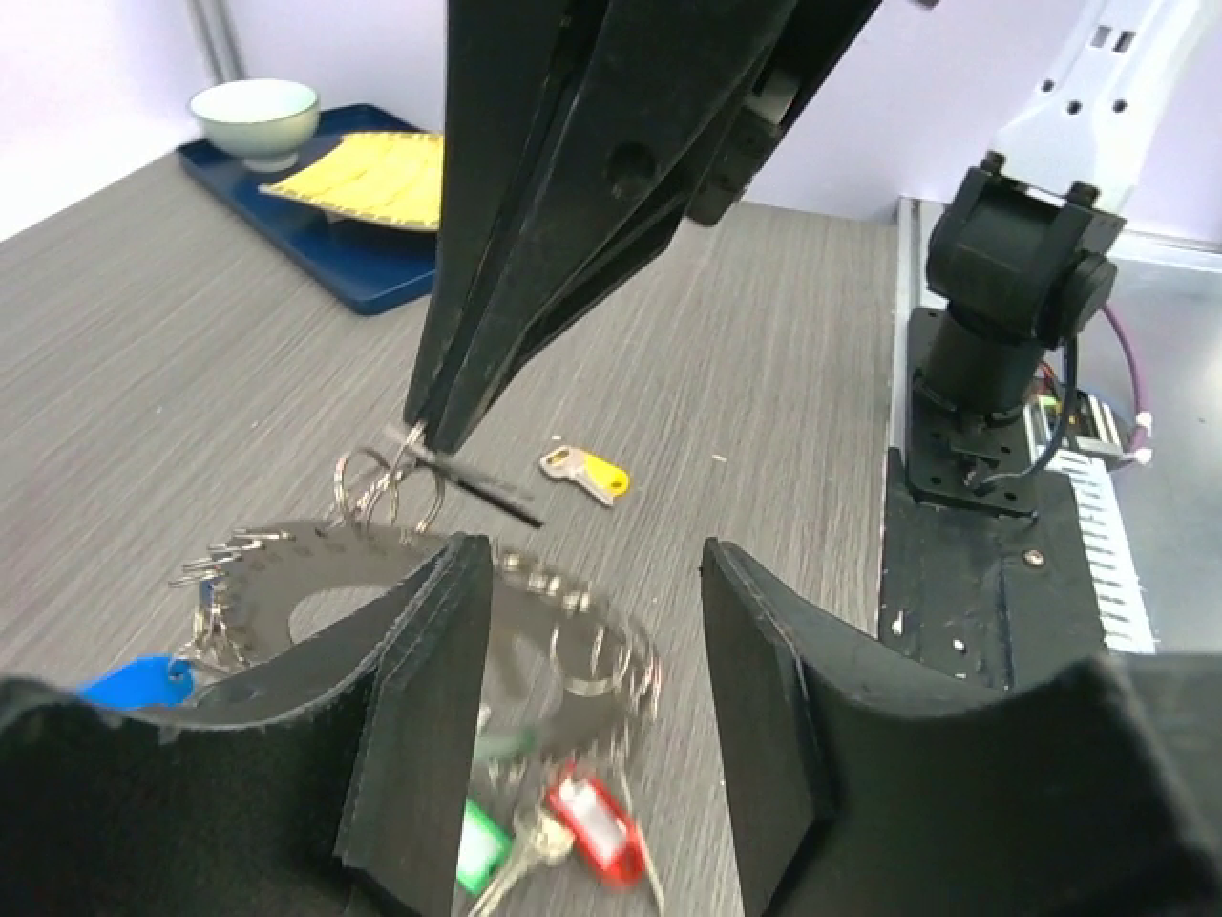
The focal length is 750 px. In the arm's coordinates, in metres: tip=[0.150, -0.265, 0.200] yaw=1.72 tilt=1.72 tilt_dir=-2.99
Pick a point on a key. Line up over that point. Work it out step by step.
Key: pixel (541, 839)
Going straight down, the gripper lands at: (598, 886)
Offset right in the picture ≈ -0.022 m
Offset up in the picture ≈ 0.016 m
Picture right, in the arm's axes = (cos(yaw), sin(yaw)) = (cos(1.72), sin(1.72)) = (-0.149, 0.989)
Picture up, in the arm's axes = (-sin(yaw), cos(yaw)) = (-0.989, -0.149)
Move = offset right · picture right + offset up · picture up = -0.022 · (-0.149, 0.989) + 0.016 · (-0.989, -0.149) = (-0.013, -0.024) m
Goal = tip + move = (0.150, -0.265) + (-0.013, -0.024) = (0.137, -0.289) m
Distance to move = √((-0.013)² + (-0.024)²) = 0.027 m
Already lined up (within 0.02 m)? 0.027 ≥ 0.02, so no
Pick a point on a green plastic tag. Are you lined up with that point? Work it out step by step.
Green plastic tag: pixel (485, 845)
Going straight down, the gripper lands at: (598, 886)
Offset right in the picture ≈ -0.043 m
Offset up in the picture ≈ 0.012 m
Picture right, in the arm's axes = (cos(yaw), sin(yaw)) = (cos(1.72), sin(1.72)) = (-0.149, 0.989)
Picture up, in the arm's axes = (-sin(yaw), cos(yaw)) = (-0.989, -0.149)
Move = offset right · picture right + offset up · picture up = -0.043 · (-0.149, 0.989) + 0.012 · (-0.989, -0.149) = (-0.005, -0.044) m
Goal = tip + move = (0.150, -0.265) + (-0.005, -0.044) = (0.145, -0.309) m
Distance to move = √((-0.005)² + (-0.044)²) = 0.044 m
Lined up (within 0.02 m)? 0.044 ≥ 0.02, so no
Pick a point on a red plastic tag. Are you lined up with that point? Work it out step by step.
Red plastic tag: pixel (583, 803)
Going straight down, the gripper lands at: (598, 886)
Offset right in the picture ≈ -0.007 m
Offset up in the picture ≈ 0.028 m
Picture right, in the arm's axes = (cos(yaw), sin(yaw)) = (cos(1.72), sin(1.72)) = (-0.149, 0.989)
Picture up, in the arm's axes = (-sin(yaw), cos(yaw)) = (-0.989, -0.149)
Move = offset right · picture right + offset up · picture up = -0.007 · (-0.149, 0.989) + 0.028 · (-0.989, -0.149) = (-0.027, -0.011) m
Goal = tip + move = (0.150, -0.265) + (-0.027, -0.011) = (0.123, -0.276) m
Distance to move = √((-0.027)² + (-0.011)²) = 0.029 m
Lined up (within 0.02 m)? 0.029 ≥ 0.02, so no
